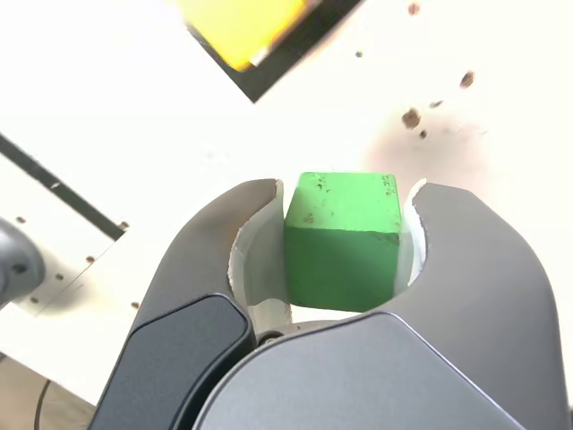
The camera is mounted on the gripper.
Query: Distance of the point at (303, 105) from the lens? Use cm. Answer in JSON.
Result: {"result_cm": 23.9}
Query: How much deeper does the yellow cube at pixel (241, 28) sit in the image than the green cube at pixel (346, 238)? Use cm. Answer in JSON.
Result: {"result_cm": 3.8}
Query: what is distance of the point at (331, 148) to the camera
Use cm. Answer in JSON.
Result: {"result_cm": 25.3}
